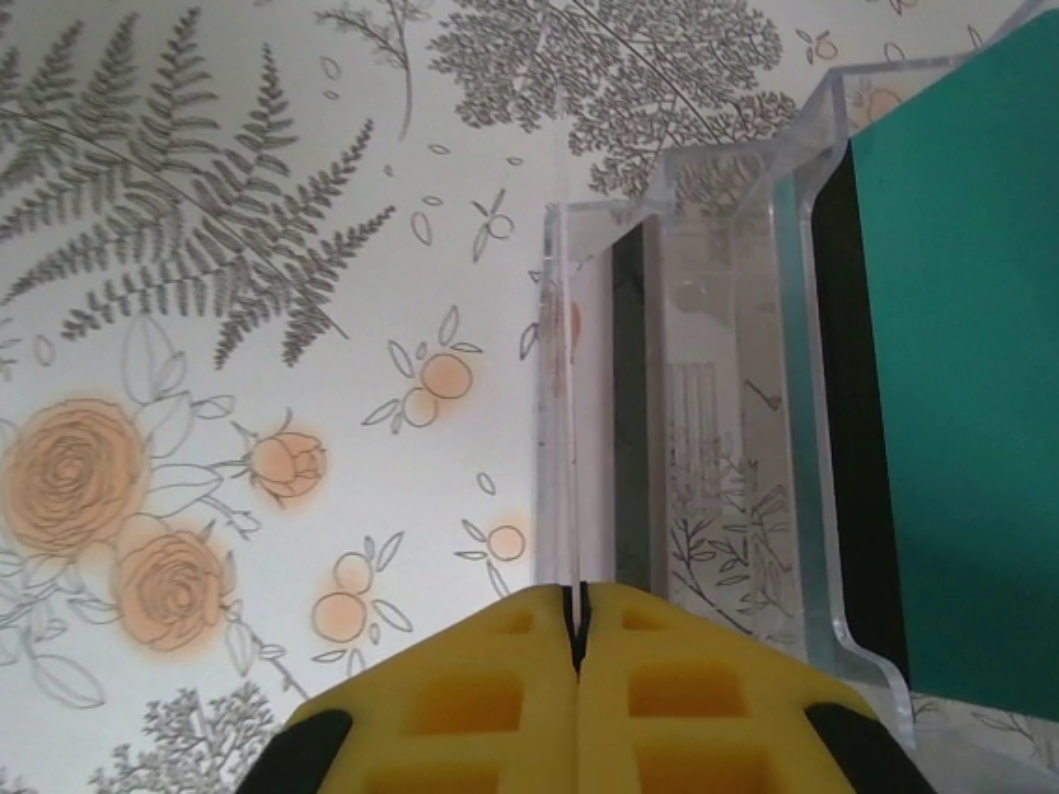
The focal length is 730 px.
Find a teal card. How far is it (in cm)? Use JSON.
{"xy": [1015, 401], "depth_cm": 9.0}
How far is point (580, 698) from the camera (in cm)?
6.6
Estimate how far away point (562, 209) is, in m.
0.187
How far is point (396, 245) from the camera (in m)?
0.192
